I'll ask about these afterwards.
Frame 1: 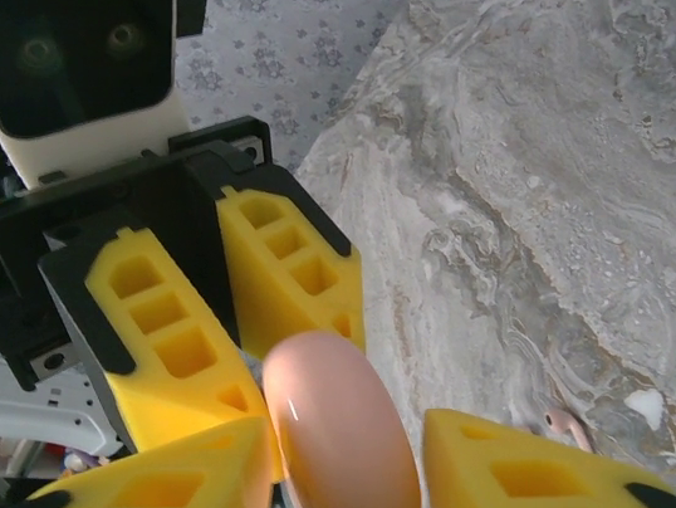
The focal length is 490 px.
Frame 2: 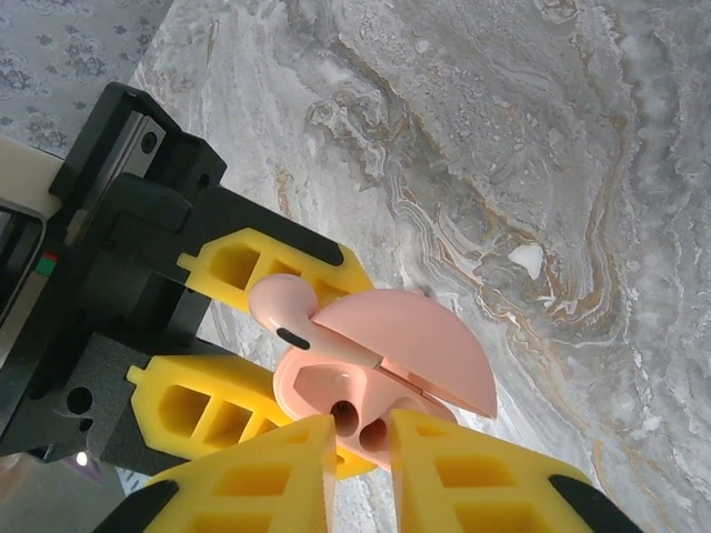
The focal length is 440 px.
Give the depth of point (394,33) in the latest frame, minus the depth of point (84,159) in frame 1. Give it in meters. 0.201 m.
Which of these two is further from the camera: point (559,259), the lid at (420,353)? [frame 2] Point (559,259).
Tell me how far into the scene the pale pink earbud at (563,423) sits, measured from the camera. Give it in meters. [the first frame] About 0.294 m.
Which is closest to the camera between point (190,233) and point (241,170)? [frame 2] Point (190,233).
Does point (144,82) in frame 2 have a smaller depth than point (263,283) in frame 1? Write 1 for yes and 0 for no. 0
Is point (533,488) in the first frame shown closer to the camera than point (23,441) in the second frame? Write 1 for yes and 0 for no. 1
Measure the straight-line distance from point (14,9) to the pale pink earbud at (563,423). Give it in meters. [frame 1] About 0.318 m.
